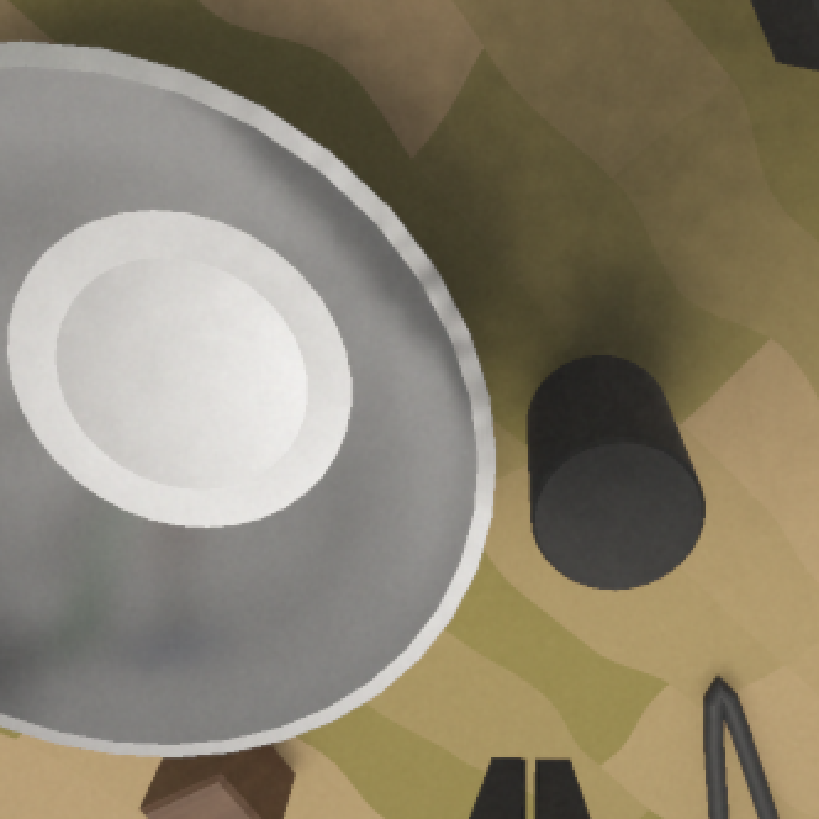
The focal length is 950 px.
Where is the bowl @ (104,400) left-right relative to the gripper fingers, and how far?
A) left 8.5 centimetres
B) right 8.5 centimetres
A
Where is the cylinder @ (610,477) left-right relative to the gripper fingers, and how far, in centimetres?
right 1.3 centimetres
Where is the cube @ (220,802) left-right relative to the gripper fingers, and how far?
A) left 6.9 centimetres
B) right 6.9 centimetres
A
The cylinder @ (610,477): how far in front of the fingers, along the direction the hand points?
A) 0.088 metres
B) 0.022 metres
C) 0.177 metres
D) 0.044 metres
D
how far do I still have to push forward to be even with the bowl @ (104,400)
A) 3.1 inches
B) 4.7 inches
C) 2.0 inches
A
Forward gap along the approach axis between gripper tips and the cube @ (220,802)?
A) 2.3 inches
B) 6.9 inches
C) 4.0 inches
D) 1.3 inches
A
